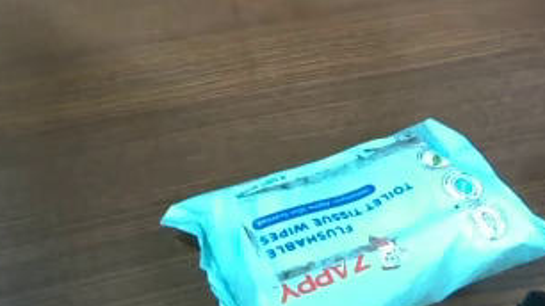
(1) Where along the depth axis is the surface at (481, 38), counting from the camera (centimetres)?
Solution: 32.7
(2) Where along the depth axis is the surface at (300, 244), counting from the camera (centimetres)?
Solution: 21.0
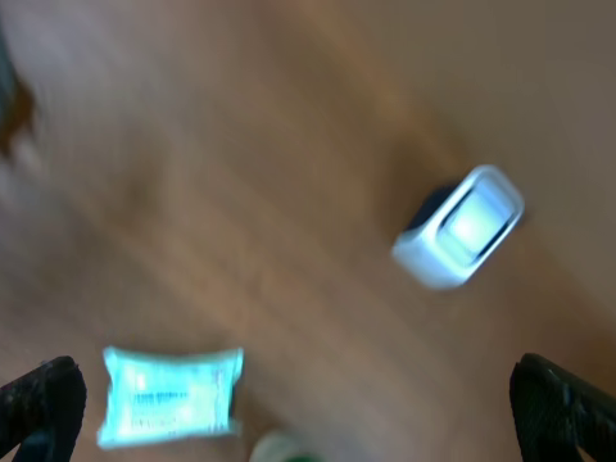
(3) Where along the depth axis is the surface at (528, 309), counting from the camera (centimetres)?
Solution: 62.1
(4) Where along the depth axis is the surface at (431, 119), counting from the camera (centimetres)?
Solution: 57.1
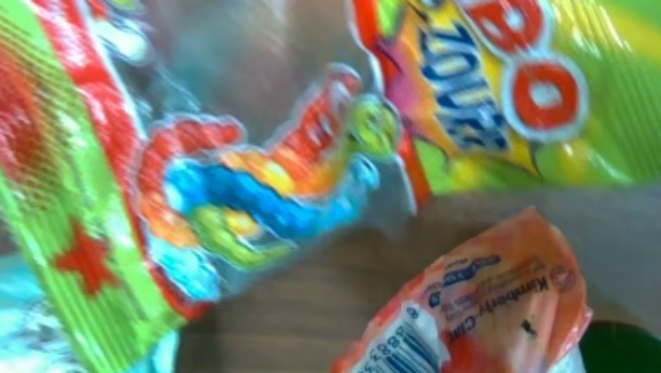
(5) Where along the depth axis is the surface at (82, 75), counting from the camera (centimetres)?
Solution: 13.7
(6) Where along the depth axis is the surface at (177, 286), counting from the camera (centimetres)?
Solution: 15.2
